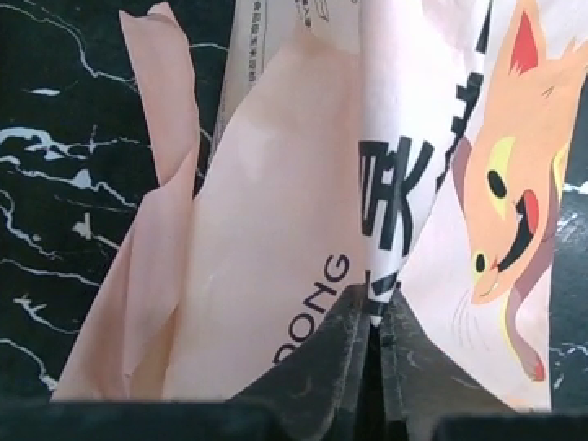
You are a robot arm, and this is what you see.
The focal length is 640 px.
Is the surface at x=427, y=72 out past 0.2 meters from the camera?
No
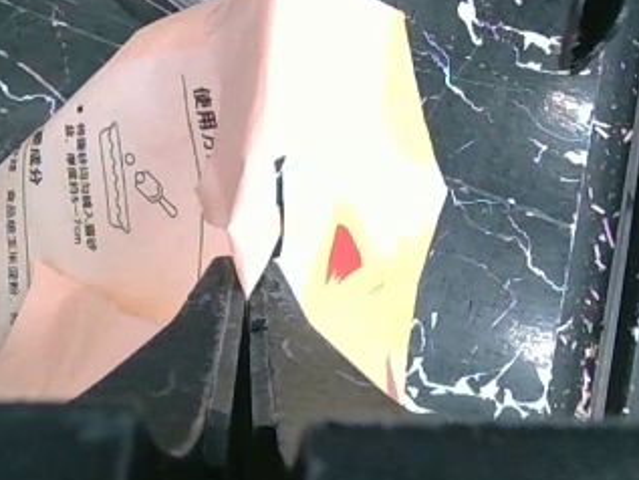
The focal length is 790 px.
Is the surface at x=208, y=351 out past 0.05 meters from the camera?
Yes
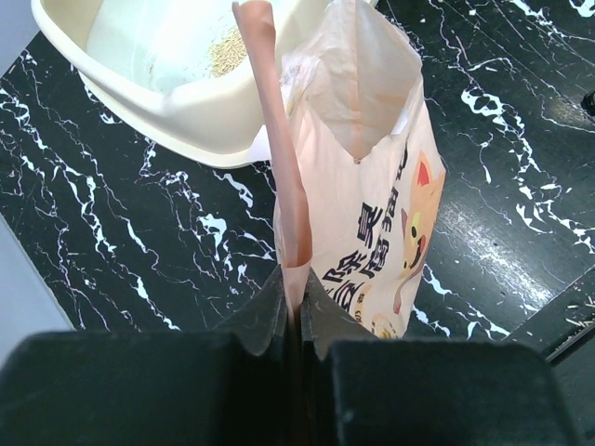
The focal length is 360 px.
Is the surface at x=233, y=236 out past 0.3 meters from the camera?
Yes
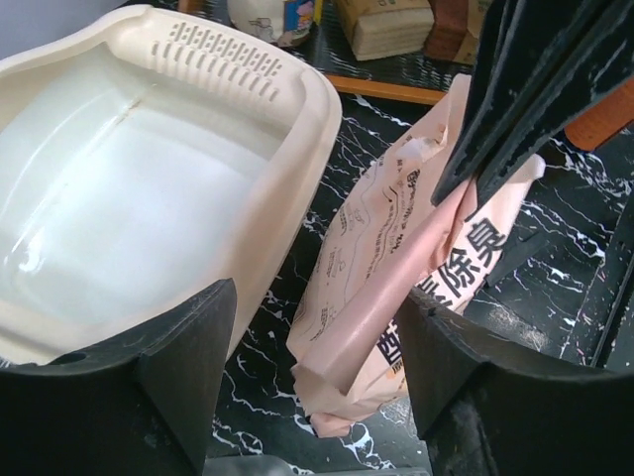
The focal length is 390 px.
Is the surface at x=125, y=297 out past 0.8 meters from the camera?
No
